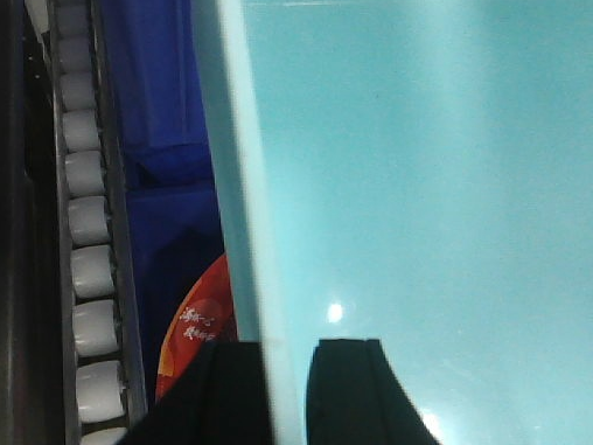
Which sits further from the lens, the point at column 499, row 284 or the point at column 104, row 255? Use a full sentence.
Of the point at column 104, row 255 and the point at column 499, row 284, the more remote from the camera is the point at column 104, row 255.
Which is the more faraway one, the point at column 581, row 125 or the point at column 84, row 105? Use a full sentence.
Out of the point at column 581, row 125 and the point at column 84, row 105, the one further from the camera is the point at column 84, row 105.
Length of the straight line joining the point at column 174, row 21 and the point at column 499, row 284? Use a full sentence.
Between the point at column 174, row 21 and the point at column 499, row 284, the distance is 12.5 in.
Of the two, the point at column 473, row 119 and the point at column 174, row 21, which one is farther back? Use a full sentence.
Of the point at column 473, row 119 and the point at column 174, row 21, the camera is farther from the point at column 174, row 21.
Could you tell me how far apart the point at column 376, row 30 and the point at column 104, row 255 really are? Use a full sentence.
The distance from the point at column 376, row 30 to the point at column 104, row 255 is 8.8 in.
